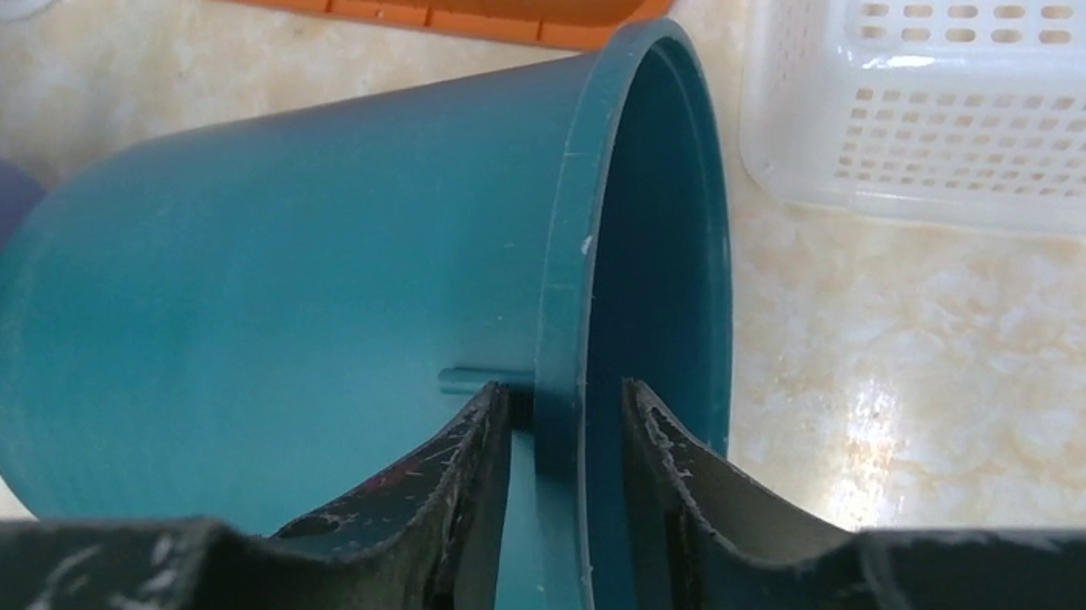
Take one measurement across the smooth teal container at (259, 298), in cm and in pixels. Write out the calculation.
Real span ~ 26.4 cm
Edge pixels: (19, 494), (730, 324)
Apparent span = sqrt((730 - 19)**2 + (494 - 324)**2) = 731 px
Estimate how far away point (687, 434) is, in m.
0.11
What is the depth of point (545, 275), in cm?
14.2
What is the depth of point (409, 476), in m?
0.09
